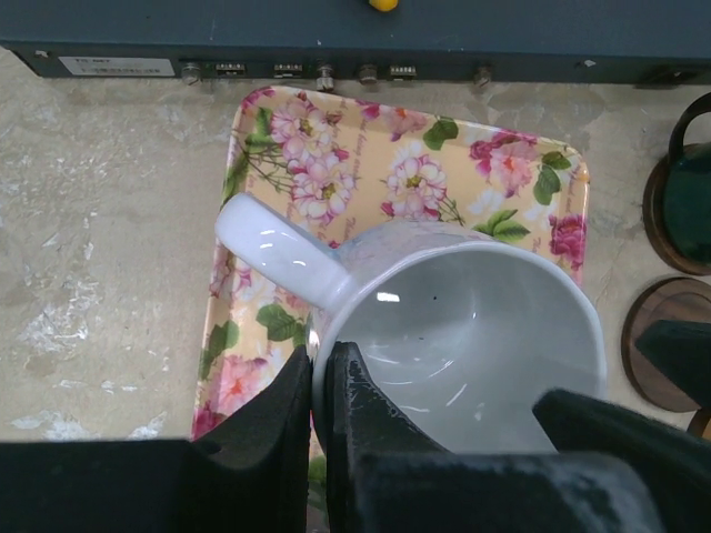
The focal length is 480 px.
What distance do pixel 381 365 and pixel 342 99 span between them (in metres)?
0.149

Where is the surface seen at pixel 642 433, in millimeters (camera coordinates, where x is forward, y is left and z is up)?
(103, -63, -36)

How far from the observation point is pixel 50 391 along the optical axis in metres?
0.242

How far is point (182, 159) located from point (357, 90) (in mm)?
106

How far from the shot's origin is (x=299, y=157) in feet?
0.881

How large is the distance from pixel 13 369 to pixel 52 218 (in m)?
0.079

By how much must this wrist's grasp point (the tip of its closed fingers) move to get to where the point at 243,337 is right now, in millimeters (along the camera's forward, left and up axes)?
(111, 53, -12)

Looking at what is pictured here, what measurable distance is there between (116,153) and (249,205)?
6.29 inches

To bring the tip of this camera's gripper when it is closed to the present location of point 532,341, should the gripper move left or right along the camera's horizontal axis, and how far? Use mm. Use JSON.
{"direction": "right", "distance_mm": 69}

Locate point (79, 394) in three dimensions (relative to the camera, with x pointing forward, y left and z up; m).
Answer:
(0.244, 0.143, -0.066)

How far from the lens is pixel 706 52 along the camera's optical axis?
27.7 centimetres

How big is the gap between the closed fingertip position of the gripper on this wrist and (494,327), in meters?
0.068

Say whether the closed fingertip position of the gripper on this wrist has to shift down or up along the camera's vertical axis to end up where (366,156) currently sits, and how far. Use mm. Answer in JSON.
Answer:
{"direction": "up", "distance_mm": 90}

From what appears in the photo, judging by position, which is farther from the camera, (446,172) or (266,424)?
(446,172)

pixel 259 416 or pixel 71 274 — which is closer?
pixel 259 416

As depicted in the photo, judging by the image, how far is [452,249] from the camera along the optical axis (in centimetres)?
12.6

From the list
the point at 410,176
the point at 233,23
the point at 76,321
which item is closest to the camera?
the point at 233,23

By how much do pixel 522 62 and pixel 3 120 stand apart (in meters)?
0.277

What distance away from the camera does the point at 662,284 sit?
1.027 ft

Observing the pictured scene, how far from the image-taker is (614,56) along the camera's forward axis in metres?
0.265

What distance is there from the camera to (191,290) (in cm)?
25.7

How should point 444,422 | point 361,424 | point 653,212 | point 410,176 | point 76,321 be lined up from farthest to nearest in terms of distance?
point 653,212
point 410,176
point 76,321
point 444,422
point 361,424

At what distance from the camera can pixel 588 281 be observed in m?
0.308

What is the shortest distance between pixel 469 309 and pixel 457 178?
12.5 centimetres

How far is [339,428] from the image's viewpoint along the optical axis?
0.269 ft

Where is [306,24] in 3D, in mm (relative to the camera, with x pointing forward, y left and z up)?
(229, 24, 116)

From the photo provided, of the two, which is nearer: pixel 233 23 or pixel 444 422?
pixel 444 422
